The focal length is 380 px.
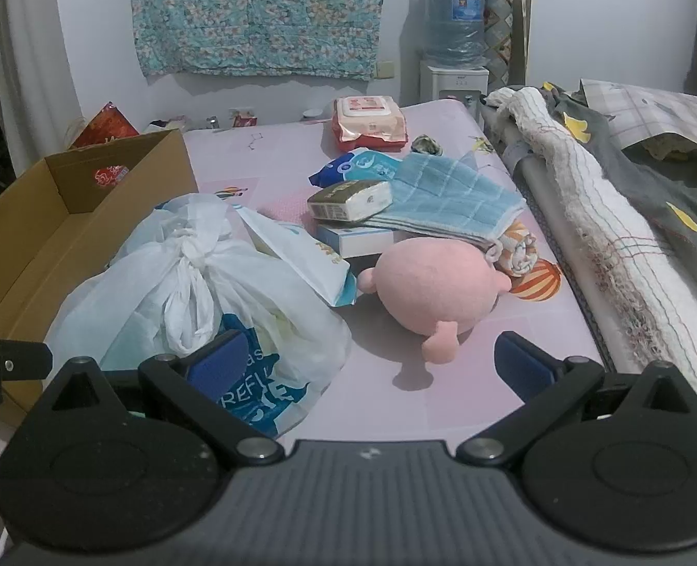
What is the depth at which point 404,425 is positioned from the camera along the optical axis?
10.15 inches

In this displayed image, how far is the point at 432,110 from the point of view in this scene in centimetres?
67.0

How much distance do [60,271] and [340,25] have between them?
1.718m

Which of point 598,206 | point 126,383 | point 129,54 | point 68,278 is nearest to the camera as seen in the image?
point 126,383

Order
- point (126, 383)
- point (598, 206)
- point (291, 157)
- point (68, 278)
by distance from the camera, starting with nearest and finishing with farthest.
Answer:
point (126, 383) < point (68, 278) < point (598, 206) < point (291, 157)

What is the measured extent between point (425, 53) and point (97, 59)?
149.6 centimetres

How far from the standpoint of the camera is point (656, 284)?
0.261 m

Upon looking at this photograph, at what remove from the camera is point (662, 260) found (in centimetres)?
27.8

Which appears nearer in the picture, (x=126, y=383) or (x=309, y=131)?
(x=126, y=383)

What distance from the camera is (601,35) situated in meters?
1.407

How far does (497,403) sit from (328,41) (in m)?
1.769

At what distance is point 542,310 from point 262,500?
1.079 feet

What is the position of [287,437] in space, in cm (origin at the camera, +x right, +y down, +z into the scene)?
(-4.3, 10.9, 25.3)

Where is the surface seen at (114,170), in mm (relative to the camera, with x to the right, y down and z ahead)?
(-343, -155, 470)

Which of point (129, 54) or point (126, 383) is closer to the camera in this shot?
point (126, 383)

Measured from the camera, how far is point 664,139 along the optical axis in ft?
1.308

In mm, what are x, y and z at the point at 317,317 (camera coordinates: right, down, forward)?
(-22, 24, 270)

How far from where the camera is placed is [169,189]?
41.5 centimetres

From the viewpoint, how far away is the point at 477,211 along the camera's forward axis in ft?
1.060

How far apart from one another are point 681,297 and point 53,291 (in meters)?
0.521

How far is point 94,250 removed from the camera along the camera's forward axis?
0.287 meters

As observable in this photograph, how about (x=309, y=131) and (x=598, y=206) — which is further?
(x=309, y=131)

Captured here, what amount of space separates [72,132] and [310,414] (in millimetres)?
1589
